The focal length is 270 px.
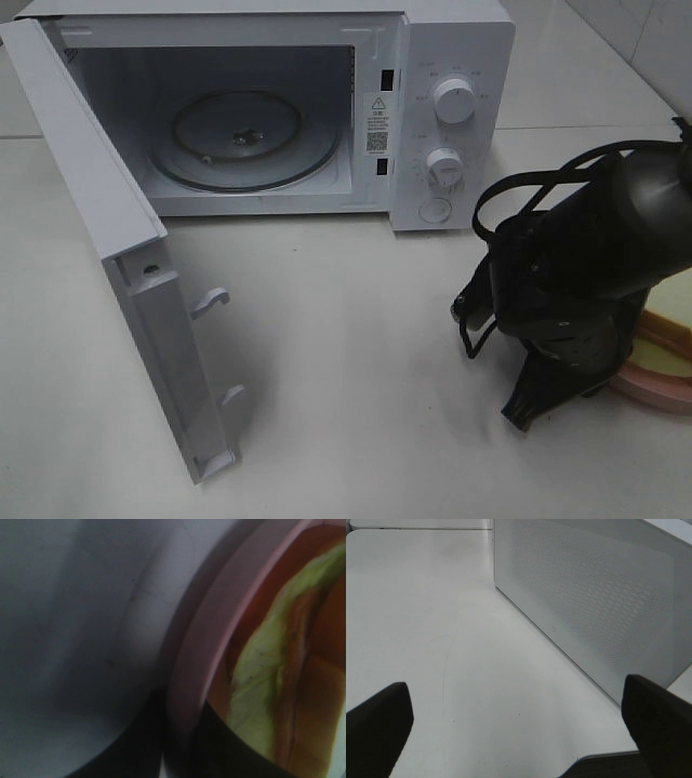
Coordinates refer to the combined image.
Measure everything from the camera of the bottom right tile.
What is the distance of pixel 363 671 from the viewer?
0.40m

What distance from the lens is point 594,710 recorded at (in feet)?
1.27

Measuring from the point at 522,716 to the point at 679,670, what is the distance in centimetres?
20.2

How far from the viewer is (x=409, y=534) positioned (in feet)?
2.14

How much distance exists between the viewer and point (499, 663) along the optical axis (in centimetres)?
42.9

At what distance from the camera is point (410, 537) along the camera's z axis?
645 mm

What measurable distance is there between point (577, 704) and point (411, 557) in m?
0.47

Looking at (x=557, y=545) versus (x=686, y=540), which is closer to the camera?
(x=686, y=540)

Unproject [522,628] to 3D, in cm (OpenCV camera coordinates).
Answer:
(0.9, -1.5, 48.0)

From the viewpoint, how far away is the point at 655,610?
0.27 m

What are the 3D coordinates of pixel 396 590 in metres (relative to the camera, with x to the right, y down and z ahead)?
(-0.236, -0.090, 0.522)

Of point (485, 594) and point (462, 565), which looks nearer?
point (485, 594)

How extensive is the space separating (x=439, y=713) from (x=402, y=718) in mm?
275

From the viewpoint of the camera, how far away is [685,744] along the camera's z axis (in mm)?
81

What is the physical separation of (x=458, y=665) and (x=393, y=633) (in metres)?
0.13

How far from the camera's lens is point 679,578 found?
0.771 ft

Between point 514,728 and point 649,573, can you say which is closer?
point 649,573
